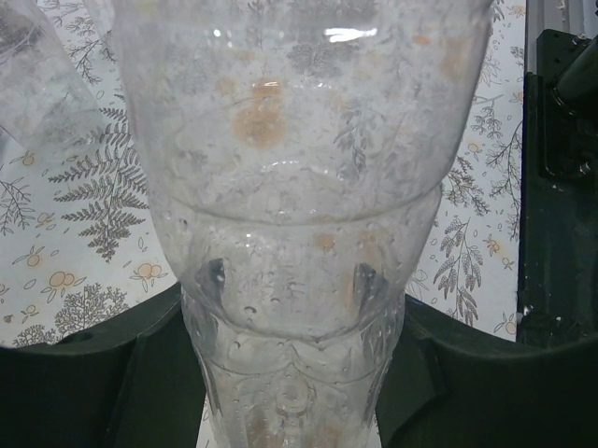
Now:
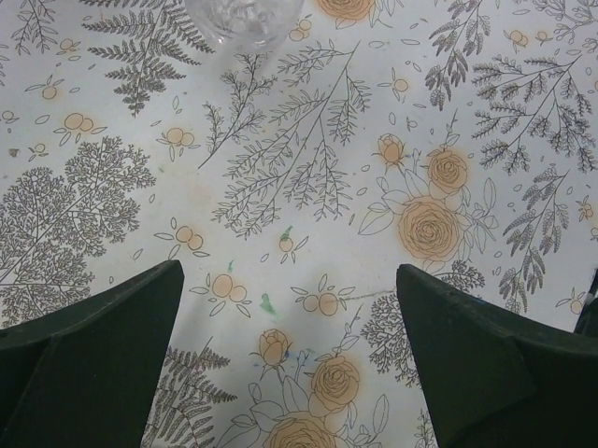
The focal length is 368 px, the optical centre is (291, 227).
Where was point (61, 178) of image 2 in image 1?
[52, 331]
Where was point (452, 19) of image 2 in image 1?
[347, 125]
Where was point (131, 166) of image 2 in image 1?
[112, 305]
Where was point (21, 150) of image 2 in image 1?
[15, 315]
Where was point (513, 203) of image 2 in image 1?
[434, 255]
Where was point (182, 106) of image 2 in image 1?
[147, 244]
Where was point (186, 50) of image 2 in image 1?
[142, 199]
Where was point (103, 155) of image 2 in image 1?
[86, 301]
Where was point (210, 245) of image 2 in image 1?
hidden
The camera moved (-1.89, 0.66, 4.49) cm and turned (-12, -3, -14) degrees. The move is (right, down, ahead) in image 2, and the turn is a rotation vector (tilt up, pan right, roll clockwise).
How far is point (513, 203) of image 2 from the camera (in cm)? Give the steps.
In image 1: (434, 255)
Lens distortion: small
Without the rotation = (434, 255) rotated by (12, 3, 14) degrees = (454, 215)
Disparity in x = 454 - 513 = -59 px
Pixels from centre = 454 - 291 = 163 px
Depth = (focal length × move right - pixels from centre × move ahead) / disparity = (368 × (-1.89) - 163 × 4.49) / (-59) = (-695.52 - 731.87) / (-59) = -1427.39 / (-59) = 24.2 cm
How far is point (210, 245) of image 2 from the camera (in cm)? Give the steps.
In image 1: hidden, so can't triangulate
Depth by eye ≈ 20.9 cm
